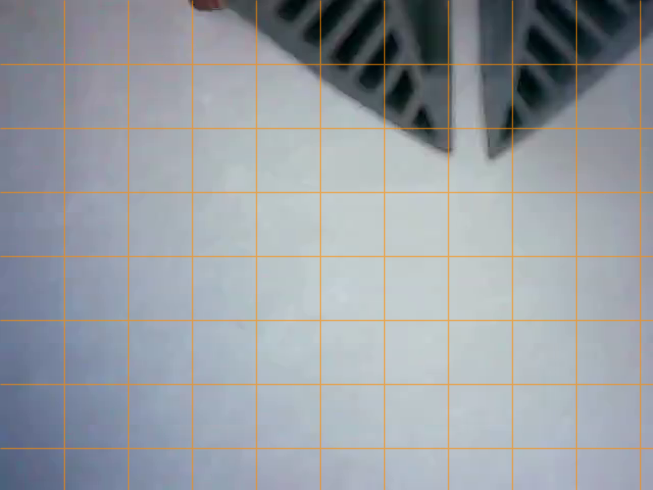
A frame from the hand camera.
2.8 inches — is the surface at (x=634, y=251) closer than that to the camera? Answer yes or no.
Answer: No
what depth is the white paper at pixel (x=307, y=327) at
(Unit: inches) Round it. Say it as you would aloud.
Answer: Seven inches
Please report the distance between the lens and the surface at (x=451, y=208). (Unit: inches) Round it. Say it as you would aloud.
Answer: Seven inches
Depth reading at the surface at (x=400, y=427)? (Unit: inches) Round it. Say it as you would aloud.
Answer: Six inches
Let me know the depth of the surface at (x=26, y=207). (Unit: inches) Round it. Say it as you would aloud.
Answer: Seven inches
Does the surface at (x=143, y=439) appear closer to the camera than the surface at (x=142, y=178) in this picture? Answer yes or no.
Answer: Yes
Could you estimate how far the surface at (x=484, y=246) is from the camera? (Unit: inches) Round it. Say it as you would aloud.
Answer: Seven inches
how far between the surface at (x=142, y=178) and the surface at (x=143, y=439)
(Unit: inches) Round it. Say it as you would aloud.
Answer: Four inches
